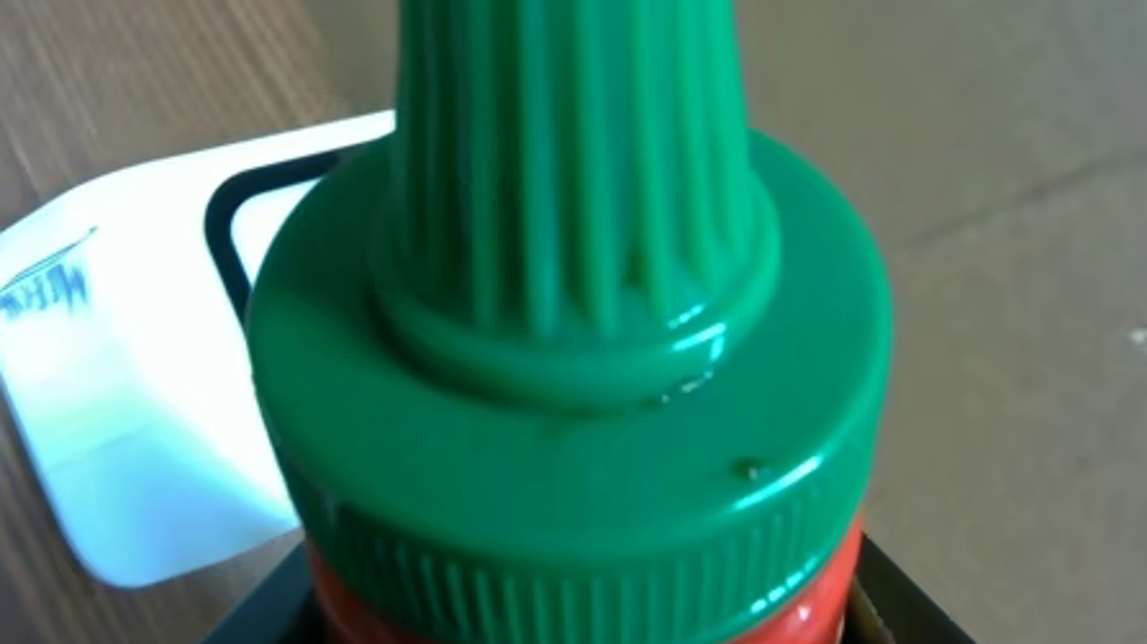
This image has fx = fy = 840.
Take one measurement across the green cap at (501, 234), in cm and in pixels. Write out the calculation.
Physical size ≈ 4.8 cm
Edges: (280, 234), (868, 234)
Apparent size = 868 - 280 = 588 px
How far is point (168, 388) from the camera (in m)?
0.18
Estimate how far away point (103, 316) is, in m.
0.18
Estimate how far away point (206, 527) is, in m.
0.18
